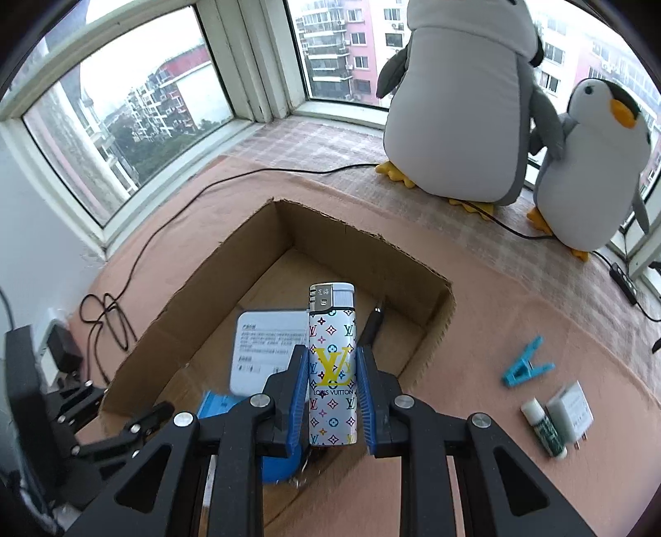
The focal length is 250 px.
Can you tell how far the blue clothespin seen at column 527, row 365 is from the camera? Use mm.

Approximately 155 mm.

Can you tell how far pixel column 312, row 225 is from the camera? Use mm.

Approximately 205 mm.

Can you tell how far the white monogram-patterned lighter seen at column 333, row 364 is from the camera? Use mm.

Approximately 108 mm.

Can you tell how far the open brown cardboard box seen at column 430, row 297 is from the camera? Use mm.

Approximately 167 mm.

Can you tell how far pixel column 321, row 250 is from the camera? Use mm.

Approximately 223 mm.

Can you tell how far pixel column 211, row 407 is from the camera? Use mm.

Approximately 166 mm.

